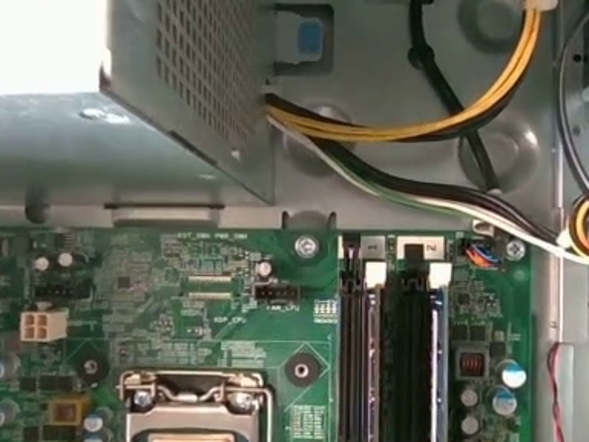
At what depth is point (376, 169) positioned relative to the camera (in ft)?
0.682

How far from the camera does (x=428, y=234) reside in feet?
0.681

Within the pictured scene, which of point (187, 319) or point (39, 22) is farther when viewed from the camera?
point (187, 319)

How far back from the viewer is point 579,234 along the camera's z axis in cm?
18.4

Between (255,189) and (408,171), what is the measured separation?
6.2 centimetres

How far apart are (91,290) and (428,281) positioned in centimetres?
11.8

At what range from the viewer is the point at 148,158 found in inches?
5.00

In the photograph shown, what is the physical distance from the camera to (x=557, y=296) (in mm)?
212

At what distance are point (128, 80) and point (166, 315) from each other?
145 millimetres

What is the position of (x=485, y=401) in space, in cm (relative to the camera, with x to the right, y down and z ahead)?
(6.5, 6.1, 19.8)

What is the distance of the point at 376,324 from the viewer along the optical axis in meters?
0.201

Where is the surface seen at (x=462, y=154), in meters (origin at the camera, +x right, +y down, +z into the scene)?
(0.061, -0.024, 0.220)

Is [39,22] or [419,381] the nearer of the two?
[39,22]

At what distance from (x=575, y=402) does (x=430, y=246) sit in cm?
8.2

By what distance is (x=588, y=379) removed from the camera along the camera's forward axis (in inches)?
8.39

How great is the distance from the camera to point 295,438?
20.8cm

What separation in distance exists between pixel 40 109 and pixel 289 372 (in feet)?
0.475

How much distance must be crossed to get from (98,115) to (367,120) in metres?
0.147

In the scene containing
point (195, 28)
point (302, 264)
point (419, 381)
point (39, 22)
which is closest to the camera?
point (39, 22)

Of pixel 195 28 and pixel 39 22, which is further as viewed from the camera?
pixel 195 28

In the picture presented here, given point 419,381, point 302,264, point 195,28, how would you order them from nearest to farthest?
point 195,28, point 419,381, point 302,264

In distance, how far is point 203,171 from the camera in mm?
141

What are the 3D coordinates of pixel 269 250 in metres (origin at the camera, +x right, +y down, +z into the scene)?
(-0.009, 0.011, 0.216)
